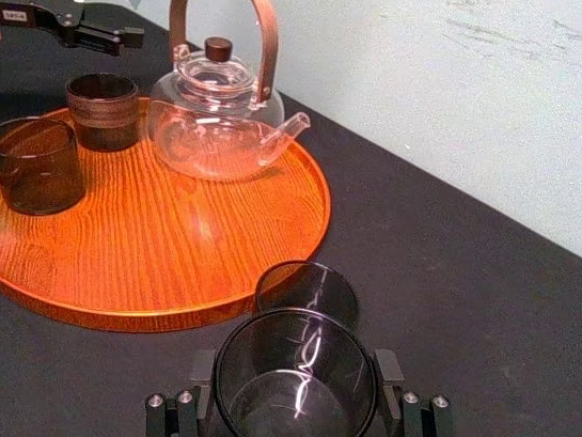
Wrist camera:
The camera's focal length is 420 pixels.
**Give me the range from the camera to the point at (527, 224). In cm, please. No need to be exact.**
48 cm.

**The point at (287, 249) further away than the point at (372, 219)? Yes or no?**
No.

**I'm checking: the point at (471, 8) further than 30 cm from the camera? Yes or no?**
Yes.

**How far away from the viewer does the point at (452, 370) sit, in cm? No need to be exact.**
30 cm.

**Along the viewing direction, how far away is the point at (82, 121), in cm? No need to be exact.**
42 cm.

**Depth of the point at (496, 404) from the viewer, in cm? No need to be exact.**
28 cm.

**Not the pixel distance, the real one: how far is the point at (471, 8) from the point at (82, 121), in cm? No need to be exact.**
41 cm.

